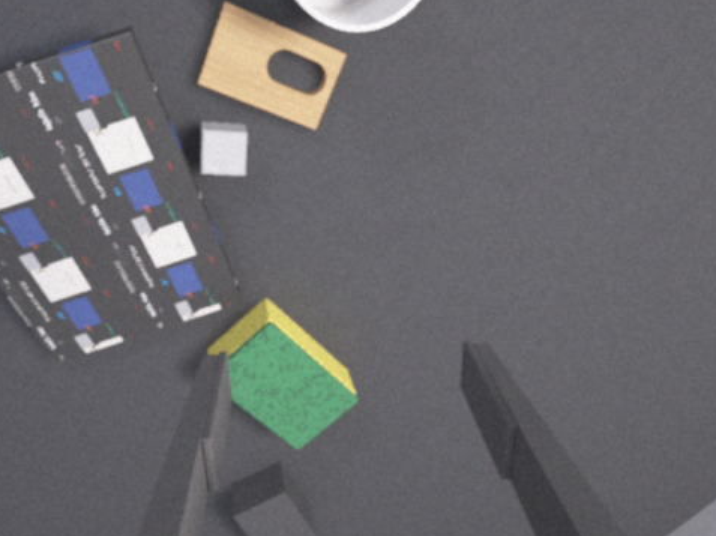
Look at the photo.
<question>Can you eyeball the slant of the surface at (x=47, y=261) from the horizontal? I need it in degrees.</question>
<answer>About 12 degrees</answer>
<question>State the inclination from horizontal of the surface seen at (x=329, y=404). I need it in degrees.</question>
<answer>About 0 degrees</answer>
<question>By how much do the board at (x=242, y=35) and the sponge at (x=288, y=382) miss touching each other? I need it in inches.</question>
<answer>About 5 inches</answer>
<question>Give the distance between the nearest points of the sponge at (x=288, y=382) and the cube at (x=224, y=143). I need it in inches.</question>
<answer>About 4 inches</answer>
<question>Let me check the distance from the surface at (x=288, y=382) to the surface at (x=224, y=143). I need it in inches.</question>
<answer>About 7 inches</answer>
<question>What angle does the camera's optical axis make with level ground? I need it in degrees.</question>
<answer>About 62 degrees</answer>
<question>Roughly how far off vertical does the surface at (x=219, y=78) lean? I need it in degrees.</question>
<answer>About 90 degrees</answer>
